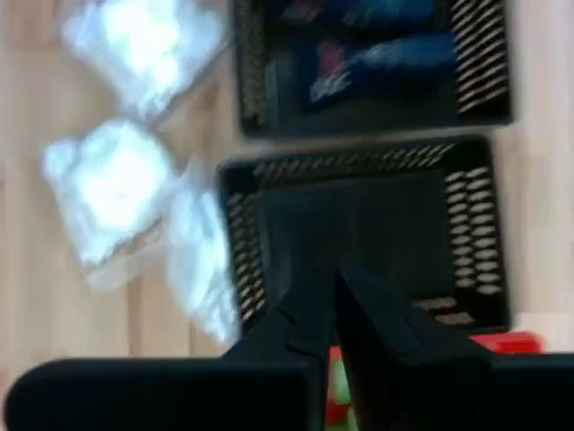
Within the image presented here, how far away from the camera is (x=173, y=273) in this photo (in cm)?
27.6

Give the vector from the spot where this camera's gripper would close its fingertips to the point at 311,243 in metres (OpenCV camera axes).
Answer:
(0.003, 0.001, 0.160)

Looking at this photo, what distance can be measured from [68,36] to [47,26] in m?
0.031

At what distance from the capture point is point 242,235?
0.791ft

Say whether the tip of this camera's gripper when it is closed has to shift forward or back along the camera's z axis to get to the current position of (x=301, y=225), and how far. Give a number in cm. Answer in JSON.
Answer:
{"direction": "forward", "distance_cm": 16.0}

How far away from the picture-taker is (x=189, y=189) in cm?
27.4

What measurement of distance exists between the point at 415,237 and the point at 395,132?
7.3 cm

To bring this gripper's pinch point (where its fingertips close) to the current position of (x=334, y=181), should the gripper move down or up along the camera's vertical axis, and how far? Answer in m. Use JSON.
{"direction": "up", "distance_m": 0.041}

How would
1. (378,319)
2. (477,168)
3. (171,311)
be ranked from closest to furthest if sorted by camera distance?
(378,319), (477,168), (171,311)

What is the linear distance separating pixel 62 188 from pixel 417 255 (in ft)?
0.802

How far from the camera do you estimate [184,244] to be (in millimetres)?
274

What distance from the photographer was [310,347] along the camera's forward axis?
0.061m

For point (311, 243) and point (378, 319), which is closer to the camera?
point (378, 319)

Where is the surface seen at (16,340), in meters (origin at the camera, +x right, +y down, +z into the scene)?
(-0.193, 0.089, 0.283)

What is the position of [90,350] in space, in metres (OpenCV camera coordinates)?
(-0.139, 0.095, 0.280)

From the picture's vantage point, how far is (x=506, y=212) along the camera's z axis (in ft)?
0.859

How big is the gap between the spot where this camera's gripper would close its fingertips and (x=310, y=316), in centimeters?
3.9

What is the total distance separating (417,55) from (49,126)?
254 mm

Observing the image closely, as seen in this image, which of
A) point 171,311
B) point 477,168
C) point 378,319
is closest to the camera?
point 378,319

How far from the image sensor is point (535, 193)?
0.260 meters

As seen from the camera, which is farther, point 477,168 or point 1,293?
point 1,293

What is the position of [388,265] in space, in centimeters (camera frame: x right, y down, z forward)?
(6.9, 3.4, 26.5)

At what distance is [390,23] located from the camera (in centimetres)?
24.2

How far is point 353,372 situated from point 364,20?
225 millimetres

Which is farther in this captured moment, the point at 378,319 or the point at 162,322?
the point at 162,322

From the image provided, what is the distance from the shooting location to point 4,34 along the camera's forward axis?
28.3 cm

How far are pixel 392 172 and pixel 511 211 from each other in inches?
3.40
